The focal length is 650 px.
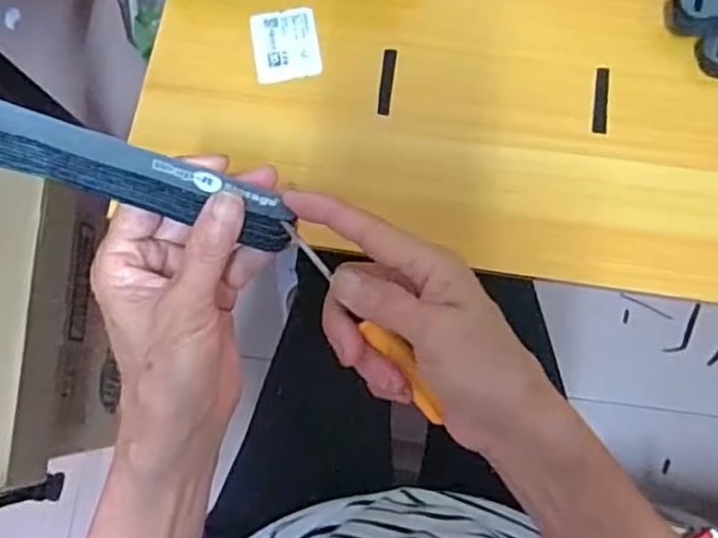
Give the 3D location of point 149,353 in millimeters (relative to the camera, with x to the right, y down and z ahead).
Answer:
(-87, 34, 279)

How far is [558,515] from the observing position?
30.2 cm

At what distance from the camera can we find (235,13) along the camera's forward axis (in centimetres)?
49.0

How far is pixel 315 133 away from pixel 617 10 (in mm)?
257

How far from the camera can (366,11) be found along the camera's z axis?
19.19 inches

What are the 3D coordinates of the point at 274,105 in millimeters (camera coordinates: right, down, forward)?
(-63, -125, 480)

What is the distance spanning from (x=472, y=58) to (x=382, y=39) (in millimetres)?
72

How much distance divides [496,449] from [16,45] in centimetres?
111.4

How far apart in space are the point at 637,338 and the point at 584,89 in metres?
0.552

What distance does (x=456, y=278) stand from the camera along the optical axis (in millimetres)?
287

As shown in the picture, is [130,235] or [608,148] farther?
[608,148]

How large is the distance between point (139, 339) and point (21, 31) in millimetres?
1028

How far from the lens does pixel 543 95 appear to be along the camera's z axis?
47.8 cm

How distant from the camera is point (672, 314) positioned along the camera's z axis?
3.014ft

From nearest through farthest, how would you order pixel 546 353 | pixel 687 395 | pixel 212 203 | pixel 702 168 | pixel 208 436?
pixel 212 203 < pixel 208 436 < pixel 702 168 < pixel 546 353 < pixel 687 395

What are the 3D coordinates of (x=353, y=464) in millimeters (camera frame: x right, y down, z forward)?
(-4, 166, 582)

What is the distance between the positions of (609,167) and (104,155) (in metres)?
0.353

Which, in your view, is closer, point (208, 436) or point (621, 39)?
point (208, 436)

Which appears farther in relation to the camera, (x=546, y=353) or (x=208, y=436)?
(x=546, y=353)

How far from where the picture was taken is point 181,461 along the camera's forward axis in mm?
295

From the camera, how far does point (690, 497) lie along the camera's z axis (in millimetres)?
897

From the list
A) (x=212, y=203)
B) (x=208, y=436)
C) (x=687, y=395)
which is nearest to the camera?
(x=212, y=203)

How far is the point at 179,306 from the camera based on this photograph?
0.277 metres
